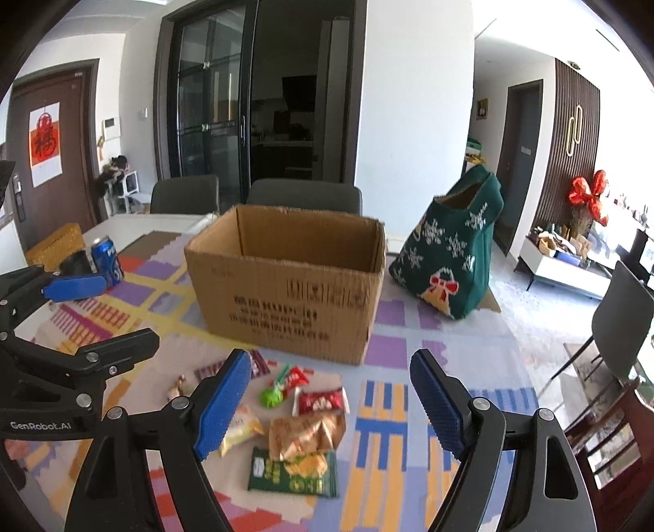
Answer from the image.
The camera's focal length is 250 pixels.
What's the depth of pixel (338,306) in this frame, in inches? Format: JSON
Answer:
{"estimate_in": 10.2}
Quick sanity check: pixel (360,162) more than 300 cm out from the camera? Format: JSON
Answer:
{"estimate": false}
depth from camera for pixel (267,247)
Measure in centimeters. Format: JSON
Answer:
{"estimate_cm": 40.5}
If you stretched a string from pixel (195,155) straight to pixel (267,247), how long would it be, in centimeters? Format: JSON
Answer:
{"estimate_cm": 170.7}
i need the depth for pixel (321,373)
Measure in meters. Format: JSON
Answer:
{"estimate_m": 0.309}
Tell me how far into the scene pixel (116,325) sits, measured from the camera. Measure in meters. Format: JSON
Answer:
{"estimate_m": 0.329}
